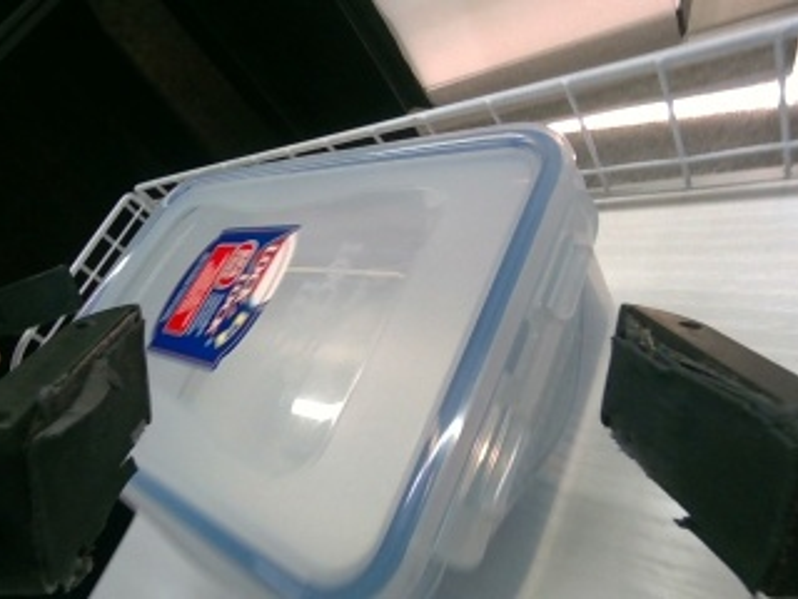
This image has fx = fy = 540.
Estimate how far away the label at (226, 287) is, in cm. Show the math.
True span ~ 5.1 cm
Endpoints: (181, 356), (266, 227)
Apparent span = sqrt((266 - 181)**2 + (356 - 227)**2) = 154 px
Distance from the camera = focal length * true span / apparent span = 540 * 5.1 / 154 = 17.9 cm
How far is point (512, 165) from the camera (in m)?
0.133
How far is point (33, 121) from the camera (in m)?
1.090
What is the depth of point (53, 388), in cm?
6.7
